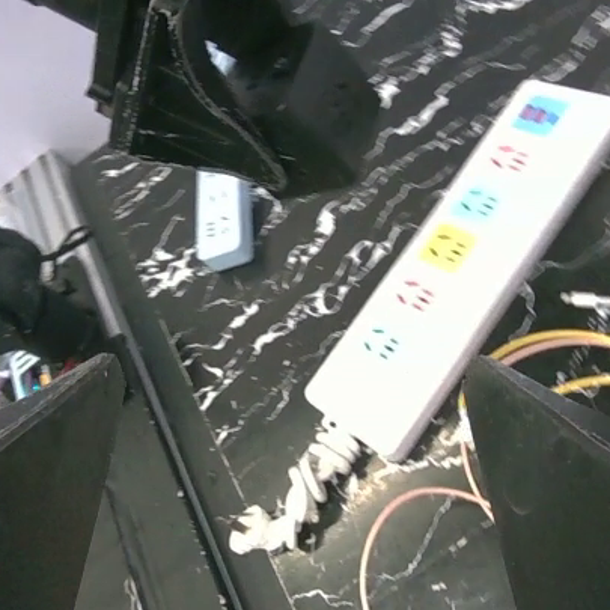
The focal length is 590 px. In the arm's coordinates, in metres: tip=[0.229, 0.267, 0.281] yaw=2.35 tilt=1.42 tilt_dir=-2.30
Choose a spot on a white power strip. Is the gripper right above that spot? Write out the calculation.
White power strip: at (395, 366)
Spot straight below the gripper: (476, 528)
Gap right in the image ~ -0.033 m
Gap up in the image ~ 0.100 m
Image right, in the arm's axes = (cos(yaw), sin(yaw)) = (cos(2.35), sin(2.35)) = (-0.703, 0.711)
Image up, in the arm's axes = (-sin(yaw), cos(yaw)) = (-0.711, -0.703)
Move = gap right * image right + gap up * image up = -0.033 * (-0.703, 0.711) + 0.100 * (-0.711, -0.703) = (-0.048, -0.094) m
New position = tip + move = (0.229, 0.267) + (-0.048, -0.094) = (0.181, 0.173) m
Length of the move = sqrt((-0.048)**2 + (-0.094)**2) = 0.106 m
Lined up (within 0.02 m)? 0.106 >= 0.02, so no
